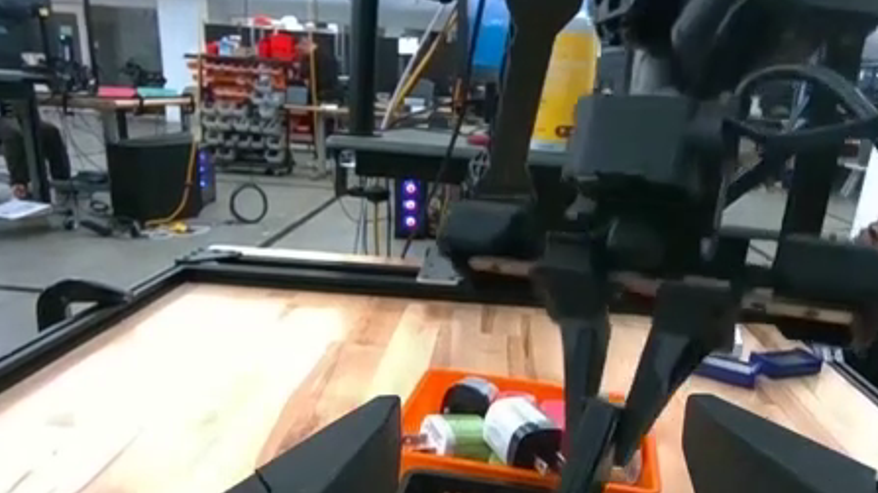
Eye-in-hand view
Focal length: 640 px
If I wanted my jaws lined up with the orange tray seen at (472, 472), how far would I slide sideways? Tell me briefly. Approximately 1.9 centimeters to the left.
Report the orange tray seen at (472, 472)'s offset above or below the gripper's aim line in the tool frame. Tell me briefly. Around 13.8 centimeters down, I think.
Along the approach axis only, how far from the fingertips to the orange tray seen at (472, 472)? Tell me briefly. 18.4 centimeters more.
